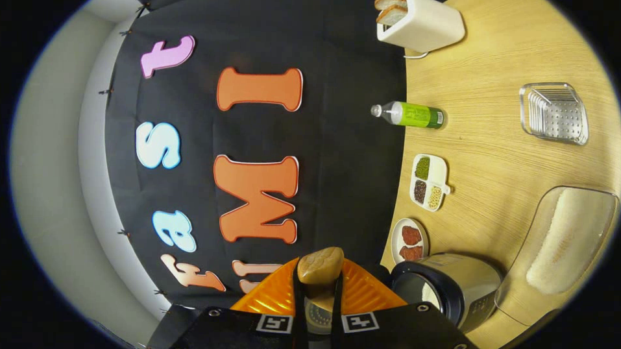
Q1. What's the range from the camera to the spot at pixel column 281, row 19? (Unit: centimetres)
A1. Close to 55.3 centimetres.

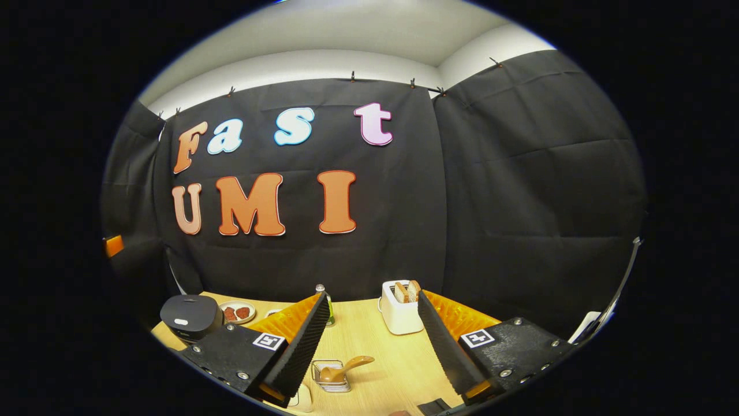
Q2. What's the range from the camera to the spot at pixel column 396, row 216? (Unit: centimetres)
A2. Close to 87.4 centimetres.

